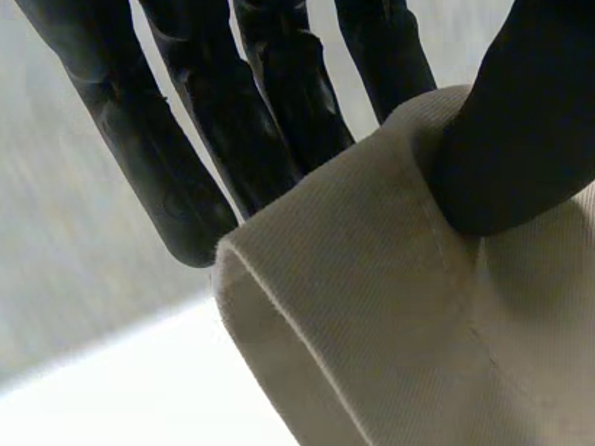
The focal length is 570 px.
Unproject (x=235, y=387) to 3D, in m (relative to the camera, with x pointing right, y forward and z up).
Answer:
(-0.058, 0.533, -0.155)

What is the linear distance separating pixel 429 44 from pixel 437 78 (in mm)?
45

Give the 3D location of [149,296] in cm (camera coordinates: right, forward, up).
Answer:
(-17.8, 70.5, -9.0)

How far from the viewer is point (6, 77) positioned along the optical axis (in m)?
0.61

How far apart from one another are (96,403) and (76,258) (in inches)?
6.87

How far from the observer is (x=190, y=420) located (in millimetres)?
510

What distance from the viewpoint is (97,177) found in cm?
66.0

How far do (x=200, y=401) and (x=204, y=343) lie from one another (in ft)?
0.31

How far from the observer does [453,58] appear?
2.428 ft

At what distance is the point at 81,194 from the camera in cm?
65.9

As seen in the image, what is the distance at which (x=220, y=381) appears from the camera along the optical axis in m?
0.55

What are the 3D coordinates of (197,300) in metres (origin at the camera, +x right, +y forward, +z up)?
(-0.123, 0.716, -0.097)

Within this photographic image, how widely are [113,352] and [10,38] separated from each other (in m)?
0.35

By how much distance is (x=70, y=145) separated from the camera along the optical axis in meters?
0.65

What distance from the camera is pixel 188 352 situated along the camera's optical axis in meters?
0.61

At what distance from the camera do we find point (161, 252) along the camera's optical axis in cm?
69.7

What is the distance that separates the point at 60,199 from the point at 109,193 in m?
0.05

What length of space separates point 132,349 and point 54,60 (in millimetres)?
323
